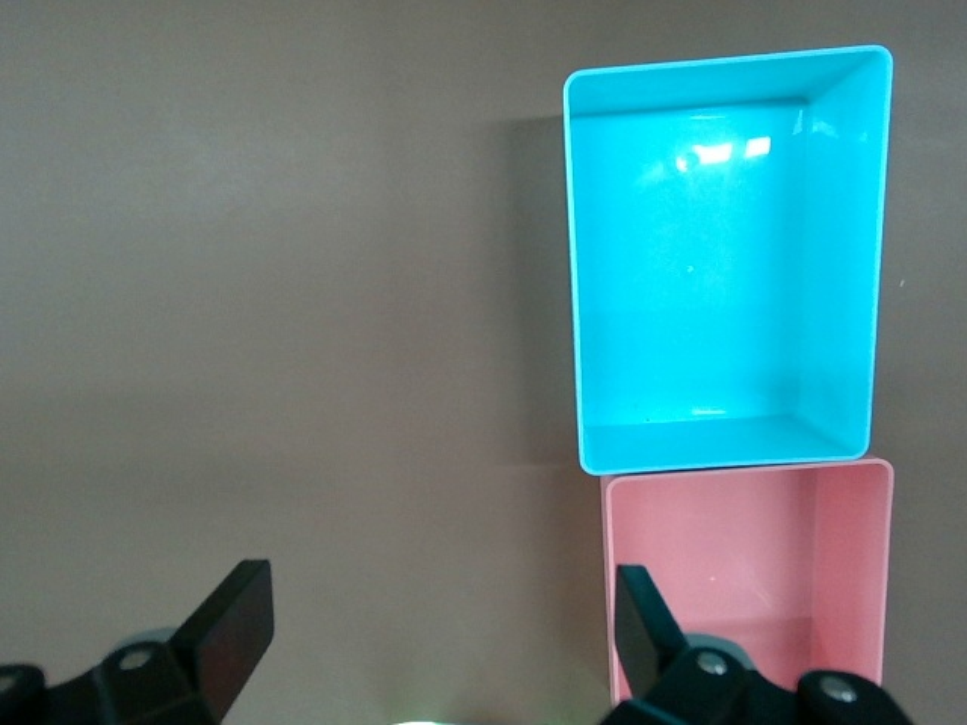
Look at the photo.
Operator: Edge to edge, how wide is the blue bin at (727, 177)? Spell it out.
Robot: two hundred fifty-one millimetres
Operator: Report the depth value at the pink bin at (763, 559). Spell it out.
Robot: six hundred thirteen millimetres
